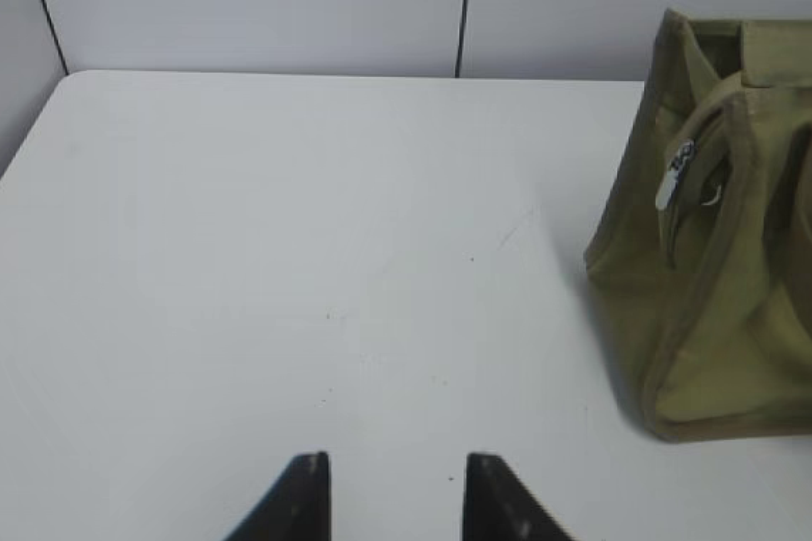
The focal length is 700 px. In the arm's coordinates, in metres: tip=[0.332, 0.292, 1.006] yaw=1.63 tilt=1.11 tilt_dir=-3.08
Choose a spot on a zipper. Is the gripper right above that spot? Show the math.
Zipper: at (677, 170)
Going straight down, the gripper lands: below the image
Gap right in the image ≈ 0.148 m
Gap up in the image ≈ 0.249 m
Image right, in the arm's axes = (cos(yaw), sin(yaw)) = (cos(1.63), sin(1.63)) = (-0.059, 0.998)
Image up, in the arm's axes = (-sin(yaw), cos(yaw)) = (-0.998, -0.059)
Move = gap right × image right + gap up × image up = 0.148 × (-0.059, 0.998) + 0.249 × (-0.998, -0.059) = (-0.257, 0.133) m
Goal = tip + move = (0.332, 0.292) + (-0.257, 0.133) = (0.075, 0.425) m
Distance to move = √((-0.257)² + 0.133²) = 0.289 m
Lined up (within 0.02 m)? 0.289 ≥ 0.02, so no
